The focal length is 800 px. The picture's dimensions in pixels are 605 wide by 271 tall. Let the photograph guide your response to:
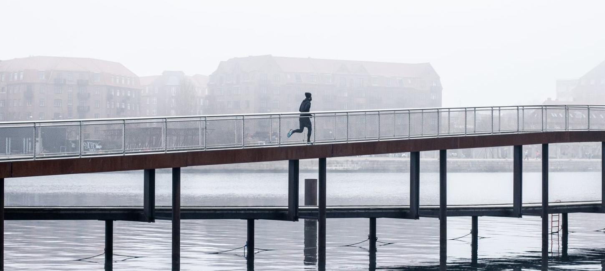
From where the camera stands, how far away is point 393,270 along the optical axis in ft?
99.4

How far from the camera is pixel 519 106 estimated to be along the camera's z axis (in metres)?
30.1

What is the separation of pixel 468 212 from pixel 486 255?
451 centimetres

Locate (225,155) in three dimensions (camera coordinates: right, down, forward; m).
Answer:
(-2.33, 0.60, 24.09)

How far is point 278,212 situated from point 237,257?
20.4 ft

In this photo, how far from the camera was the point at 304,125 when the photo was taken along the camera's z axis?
25734mm

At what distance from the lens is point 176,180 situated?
946 inches

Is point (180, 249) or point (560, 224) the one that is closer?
point (180, 249)

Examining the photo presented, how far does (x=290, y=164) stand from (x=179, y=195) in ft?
14.4

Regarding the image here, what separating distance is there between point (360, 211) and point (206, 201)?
48231 millimetres

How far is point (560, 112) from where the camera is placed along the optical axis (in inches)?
1235

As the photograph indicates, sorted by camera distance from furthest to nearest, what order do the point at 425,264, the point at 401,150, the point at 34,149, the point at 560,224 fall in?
the point at 560,224, the point at 425,264, the point at 401,150, the point at 34,149

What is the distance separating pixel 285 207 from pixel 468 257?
1016 centimetres

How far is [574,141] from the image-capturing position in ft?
105

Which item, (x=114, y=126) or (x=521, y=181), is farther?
(x=521, y=181)

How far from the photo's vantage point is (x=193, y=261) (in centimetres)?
3206

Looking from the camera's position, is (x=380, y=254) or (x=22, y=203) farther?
(x=22, y=203)

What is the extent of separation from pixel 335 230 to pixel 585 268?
748 inches

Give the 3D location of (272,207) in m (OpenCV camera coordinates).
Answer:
(-1.08, 2.61, 29.05)

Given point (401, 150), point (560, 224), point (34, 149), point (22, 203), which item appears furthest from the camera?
point (22, 203)

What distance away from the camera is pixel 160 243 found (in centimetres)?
3931

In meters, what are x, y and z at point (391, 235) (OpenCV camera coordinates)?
(5.00, 5.63, 45.09)

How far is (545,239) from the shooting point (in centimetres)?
3147
